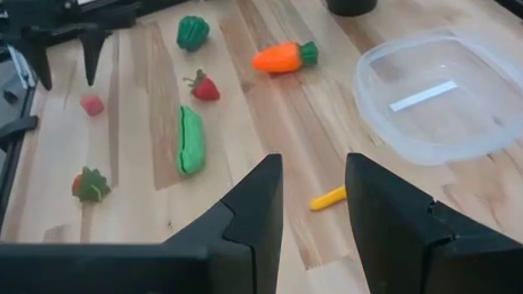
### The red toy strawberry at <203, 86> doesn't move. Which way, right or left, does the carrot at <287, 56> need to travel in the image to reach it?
left

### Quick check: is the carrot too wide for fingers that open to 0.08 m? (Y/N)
N

